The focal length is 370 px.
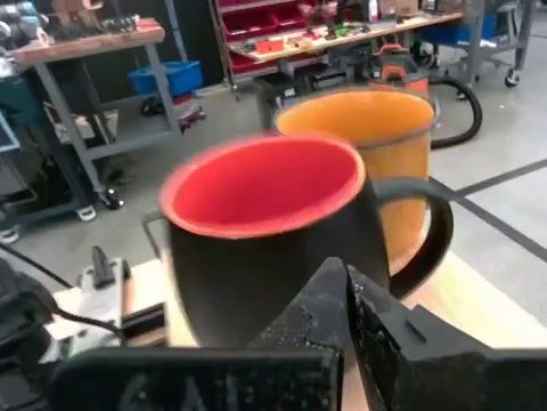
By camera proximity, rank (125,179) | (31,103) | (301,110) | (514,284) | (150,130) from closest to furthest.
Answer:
(301,110)
(514,284)
(31,103)
(150,130)
(125,179)

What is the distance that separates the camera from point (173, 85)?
329.9cm

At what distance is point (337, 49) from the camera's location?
2.739 m

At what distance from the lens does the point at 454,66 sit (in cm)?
333.3

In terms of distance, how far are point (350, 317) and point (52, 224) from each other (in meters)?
2.705

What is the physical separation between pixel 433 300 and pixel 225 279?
0.144 meters

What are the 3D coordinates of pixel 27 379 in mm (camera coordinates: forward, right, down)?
(345, -219, 156)

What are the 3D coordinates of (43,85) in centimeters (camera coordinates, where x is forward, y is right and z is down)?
(207.8, -123.1, -64.7)

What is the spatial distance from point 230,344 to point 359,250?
0.064 meters

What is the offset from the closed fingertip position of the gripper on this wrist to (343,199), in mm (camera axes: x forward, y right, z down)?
(29, 7, -22)

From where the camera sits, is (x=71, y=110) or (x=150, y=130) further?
(x=150, y=130)

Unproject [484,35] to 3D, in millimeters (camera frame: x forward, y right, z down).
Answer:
(3034, 1820, -1460)

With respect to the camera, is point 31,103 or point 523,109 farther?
point 523,109

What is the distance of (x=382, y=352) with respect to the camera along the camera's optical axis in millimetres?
68

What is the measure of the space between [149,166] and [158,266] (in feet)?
8.367

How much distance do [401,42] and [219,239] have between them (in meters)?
3.152

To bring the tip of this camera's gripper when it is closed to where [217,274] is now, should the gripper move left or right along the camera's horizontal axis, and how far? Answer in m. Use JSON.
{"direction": "left", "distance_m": 0.039}

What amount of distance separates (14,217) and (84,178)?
45.9 centimetres

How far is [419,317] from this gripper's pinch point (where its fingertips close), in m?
0.042

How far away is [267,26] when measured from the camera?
3650 millimetres

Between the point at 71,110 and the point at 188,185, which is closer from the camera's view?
the point at 188,185

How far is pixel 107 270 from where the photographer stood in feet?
1.626

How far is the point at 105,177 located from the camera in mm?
2658

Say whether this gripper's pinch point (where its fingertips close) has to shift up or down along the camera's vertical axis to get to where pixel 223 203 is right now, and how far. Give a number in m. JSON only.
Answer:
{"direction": "up", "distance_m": 0.020}

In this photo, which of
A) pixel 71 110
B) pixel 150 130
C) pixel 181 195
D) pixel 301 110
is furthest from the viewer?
pixel 150 130

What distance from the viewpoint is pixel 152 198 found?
2.477 m

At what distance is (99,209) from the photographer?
2.460 meters
